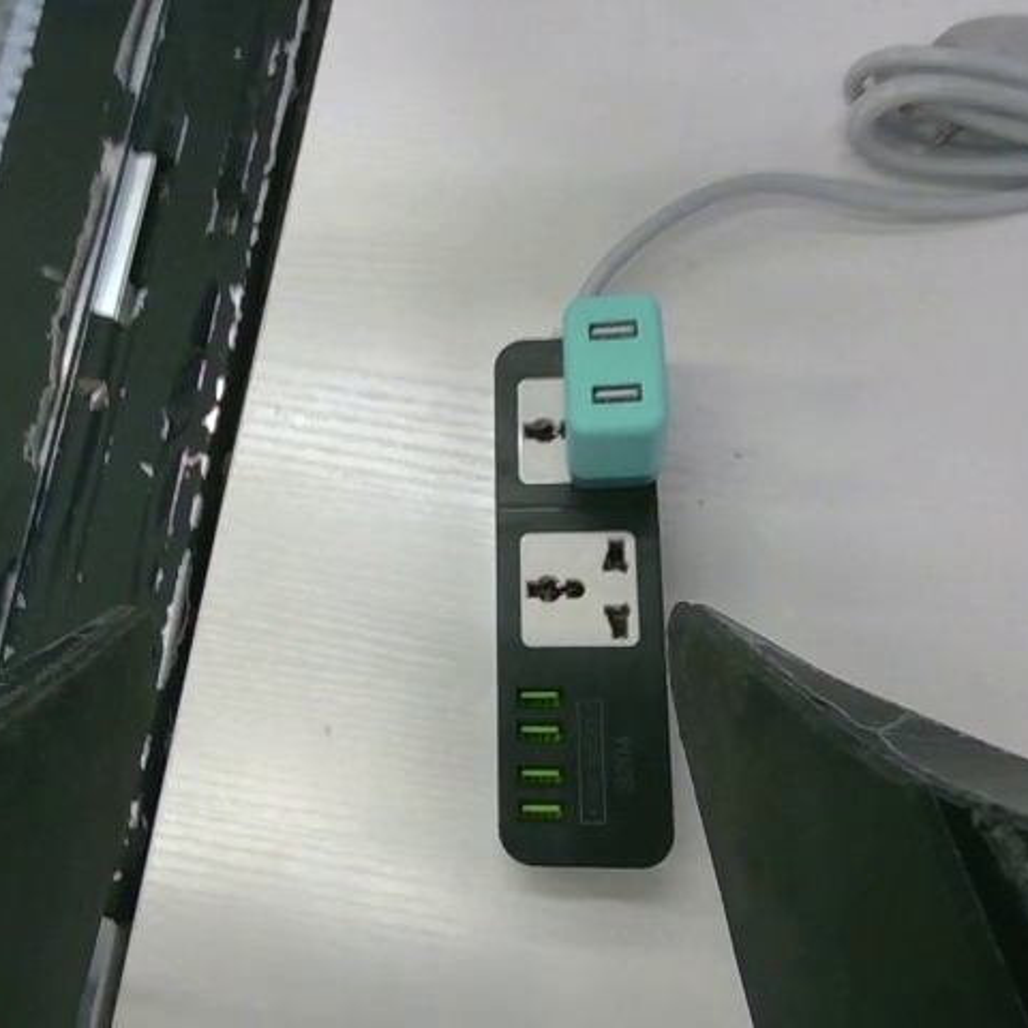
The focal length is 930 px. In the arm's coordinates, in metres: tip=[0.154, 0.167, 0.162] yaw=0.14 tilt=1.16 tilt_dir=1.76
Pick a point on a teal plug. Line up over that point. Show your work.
Teal plug: pixel (613, 358)
Spot straight below the gripper: (467, 696)
Offset right in the picture ≈ 0.045 m
Offset up in the picture ≈ 0.080 m
Picture right, in the arm's axes = (cos(yaw), sin(yaw)) = (cos(0.14), sin(0.14)) = (0.990, 0.140)
Picture up, in the arm's axes = (-sin(yaw), cos(yaw)) = (-0.140, 0.990)
Move = offset right × picture right + offset up × picture up = 0.045 × (0.990, 0.140) + 0.080 × (-0.140, 0.990) = (0.033, 0.086) m
Goal = tip + move = (0.154, 0.167) + (0.033, 0.086) = (0.187, 0.253) m
Length of the move = √(0.033² + 0.086²) = 0.092 m
Already lined up (within 0.02 m)? 0.092 ≥ 0.02, so no
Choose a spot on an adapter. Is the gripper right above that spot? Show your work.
Adapter: pixel (583, 652)
Spot straight below the gripper: (467, 696)
Offset right in the picture ≈ 0.036 m
Offset up in the picture ≈ 0.010 m
Picture right, in the arm's axes = (cos(yaw), sin(yaw)) = (cos(0.14), sin(0.14)) = (0.990, 0.140)
Picture up, in the arm's axes = (-sin(yaw), cos(yaw)) = (-0.140, 0.990)
Move = offset right × picture right + offset up × picture up = 0.036 × (0.990, 0.140) + 0.010 × (-0.140, 0.990) = (0.034, 0.015) m
Goal = tip + move = (0.154, 0.167) + (0.034, 0.015) = (0.188, 0.182) m
Length of the move = √(0.034² + 0.015²) = 0.037 m
Lined up (within 0.02 m)? 0.037 ≥ 0.02, so no
